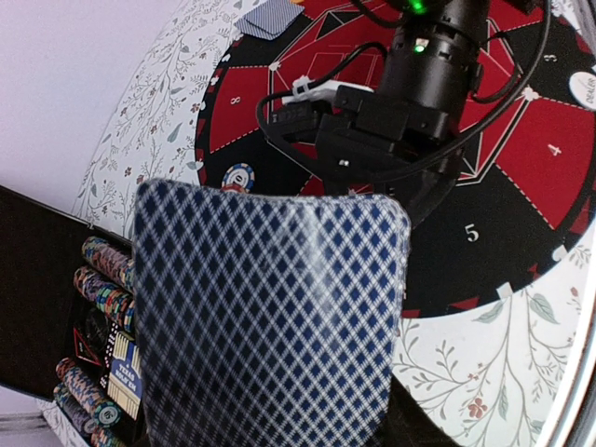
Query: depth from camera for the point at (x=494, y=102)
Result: Around 24.4 cm.
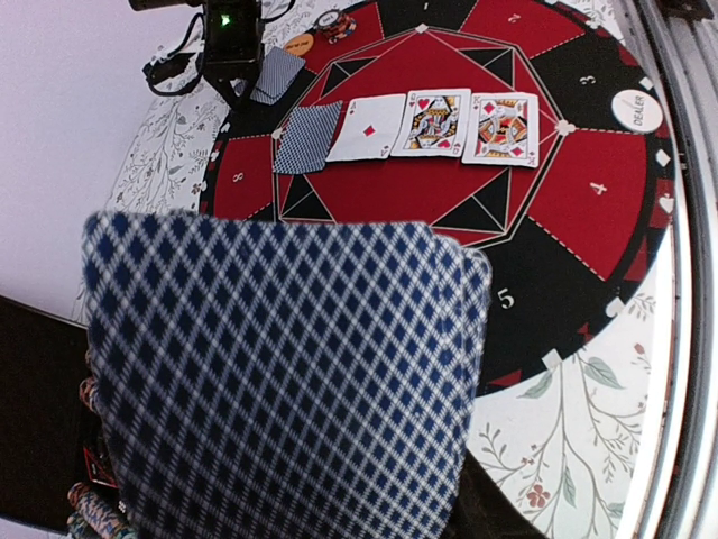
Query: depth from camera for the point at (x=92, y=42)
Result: Around 44.5 cm.
